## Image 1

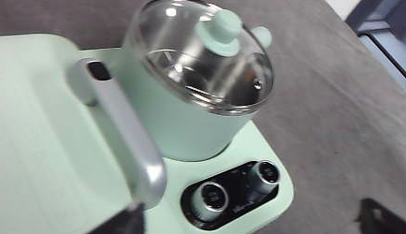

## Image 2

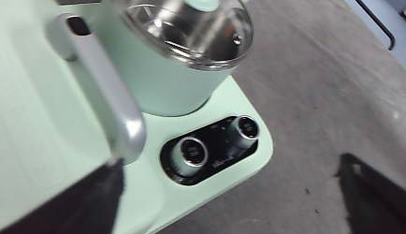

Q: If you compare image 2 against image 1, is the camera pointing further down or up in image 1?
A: up
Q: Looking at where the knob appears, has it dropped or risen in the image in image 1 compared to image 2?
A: dropped
